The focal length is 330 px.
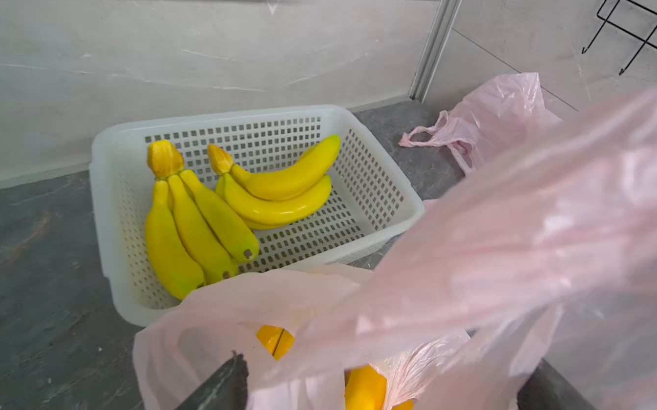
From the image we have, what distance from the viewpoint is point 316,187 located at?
0.49 metres

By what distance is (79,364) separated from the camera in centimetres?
37.5

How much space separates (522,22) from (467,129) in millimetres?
241

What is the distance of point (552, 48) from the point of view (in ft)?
1.97

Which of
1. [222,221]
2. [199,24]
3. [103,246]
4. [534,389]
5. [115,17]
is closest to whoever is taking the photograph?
[534,389]

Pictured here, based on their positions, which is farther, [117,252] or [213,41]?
[213,41]

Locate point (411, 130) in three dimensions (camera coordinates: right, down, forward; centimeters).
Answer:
(20.3, -17.1, 76.3)

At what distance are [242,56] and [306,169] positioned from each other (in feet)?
0.82

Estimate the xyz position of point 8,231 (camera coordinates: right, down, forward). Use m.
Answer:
(-0.368, 0.028, 0.457)

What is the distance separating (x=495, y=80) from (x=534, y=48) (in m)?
0.12

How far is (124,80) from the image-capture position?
51.6 cm

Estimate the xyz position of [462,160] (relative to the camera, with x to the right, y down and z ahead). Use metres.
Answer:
(0.297, -0.092, 0.678)

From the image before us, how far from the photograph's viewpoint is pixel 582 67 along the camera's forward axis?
56.5 cm

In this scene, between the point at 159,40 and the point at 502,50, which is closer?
the point at 159,40

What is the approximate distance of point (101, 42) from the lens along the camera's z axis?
1.554 feet

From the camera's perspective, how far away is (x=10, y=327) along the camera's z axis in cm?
39.0

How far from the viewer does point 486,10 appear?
2.277ft

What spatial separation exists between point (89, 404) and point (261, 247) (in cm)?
21.7

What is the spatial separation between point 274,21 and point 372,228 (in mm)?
369

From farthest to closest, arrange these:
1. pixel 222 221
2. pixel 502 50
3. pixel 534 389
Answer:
1. pixel 502 50
2. pixel 222 221
3. pixel 534 389

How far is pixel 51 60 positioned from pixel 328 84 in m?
0.44

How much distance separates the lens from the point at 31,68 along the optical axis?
45.7 cm

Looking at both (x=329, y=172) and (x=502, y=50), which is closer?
(x=329, y=172)
